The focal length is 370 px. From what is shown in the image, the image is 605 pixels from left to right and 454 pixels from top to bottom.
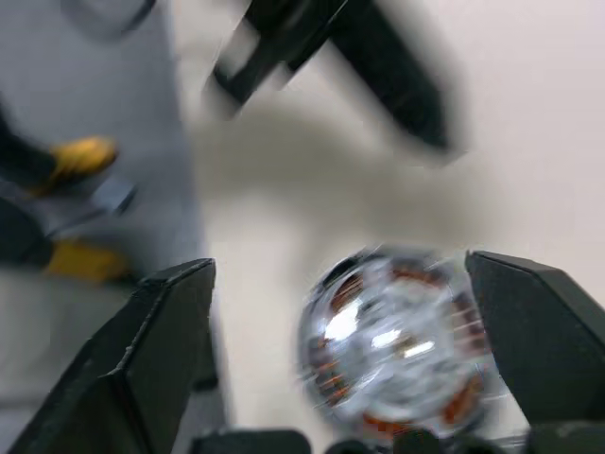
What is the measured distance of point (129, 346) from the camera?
0.060 metres

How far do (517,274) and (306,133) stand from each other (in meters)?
0.162

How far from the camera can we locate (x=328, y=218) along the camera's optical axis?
206 mm

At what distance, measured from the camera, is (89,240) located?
35.04 inches

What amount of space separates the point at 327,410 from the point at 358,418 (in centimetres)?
1.4

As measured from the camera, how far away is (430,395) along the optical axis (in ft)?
0.518

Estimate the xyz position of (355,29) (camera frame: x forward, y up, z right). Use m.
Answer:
(0.125, 0.068, 0.019)

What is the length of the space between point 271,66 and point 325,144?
10.4 centimetres

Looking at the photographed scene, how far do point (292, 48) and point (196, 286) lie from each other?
8.6cm

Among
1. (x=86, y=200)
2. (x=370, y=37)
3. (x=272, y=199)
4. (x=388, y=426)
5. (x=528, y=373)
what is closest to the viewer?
(x=528, y=373)

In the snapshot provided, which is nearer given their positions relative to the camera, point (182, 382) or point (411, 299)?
point (182, 382)

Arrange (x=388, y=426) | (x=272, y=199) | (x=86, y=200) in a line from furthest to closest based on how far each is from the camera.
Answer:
1. (x=86, y=200)
2. (x=272, y=199)
3. (x=388, y=426)

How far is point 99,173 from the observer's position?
3.073ft

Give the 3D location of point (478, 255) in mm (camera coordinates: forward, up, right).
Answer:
(97, -7, 47)

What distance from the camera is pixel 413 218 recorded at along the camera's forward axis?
20.9 cm

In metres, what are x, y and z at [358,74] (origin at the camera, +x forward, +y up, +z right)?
(0.134, 0.056, 0.021)

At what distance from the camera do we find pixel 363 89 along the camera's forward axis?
0.449ft

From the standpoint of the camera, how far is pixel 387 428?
15.4 cm

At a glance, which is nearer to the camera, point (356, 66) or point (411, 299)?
point (356, 66)

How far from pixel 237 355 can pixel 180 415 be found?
0.103m

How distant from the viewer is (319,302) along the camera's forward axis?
0.174 meters

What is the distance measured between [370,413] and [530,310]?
4.04 inches

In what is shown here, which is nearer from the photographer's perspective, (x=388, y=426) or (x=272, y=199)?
(x=388, y=426)
